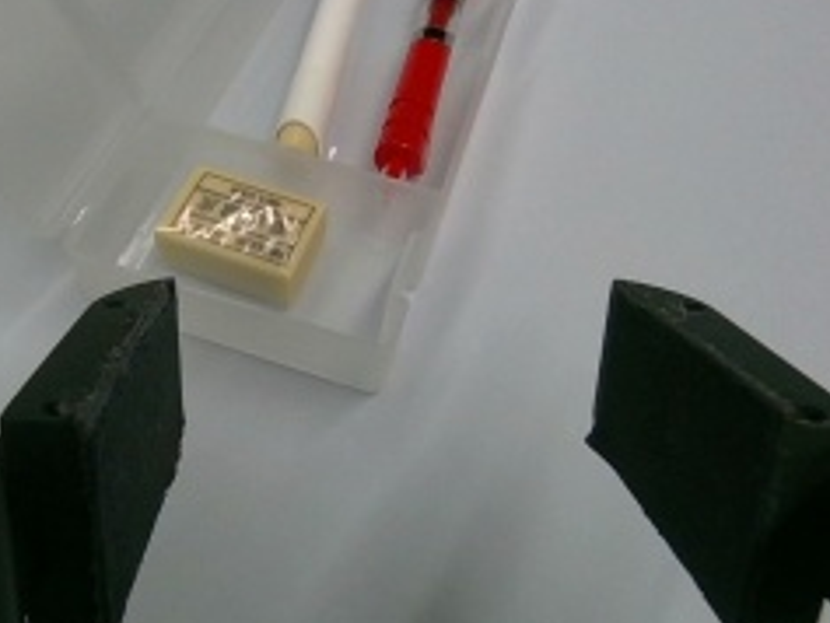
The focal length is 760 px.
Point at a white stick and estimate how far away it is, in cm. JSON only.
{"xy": [316, 75], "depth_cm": 20.0}
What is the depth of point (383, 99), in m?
0.213
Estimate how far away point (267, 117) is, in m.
0.207
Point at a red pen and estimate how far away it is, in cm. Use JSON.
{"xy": [400, 155], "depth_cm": 18.1}
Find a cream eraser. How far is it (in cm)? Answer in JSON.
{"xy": [239, 232], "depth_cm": 16.7}
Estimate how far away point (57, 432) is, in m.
0.067
